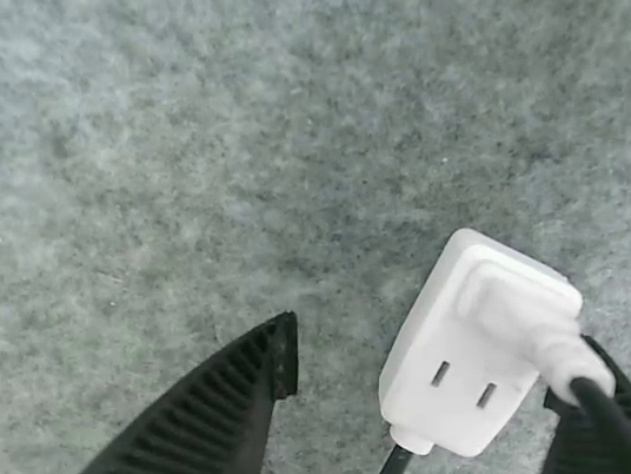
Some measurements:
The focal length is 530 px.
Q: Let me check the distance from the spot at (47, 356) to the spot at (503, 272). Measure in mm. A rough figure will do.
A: It comes to 117 millimeters.
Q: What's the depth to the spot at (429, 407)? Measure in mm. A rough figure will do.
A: The camera is 130 millimeters from the spot at (429, 407).
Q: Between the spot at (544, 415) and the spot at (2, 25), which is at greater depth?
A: Farther: the spot at (544, 415)
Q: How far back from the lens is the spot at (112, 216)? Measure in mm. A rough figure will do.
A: 131 millimeters from the camera.
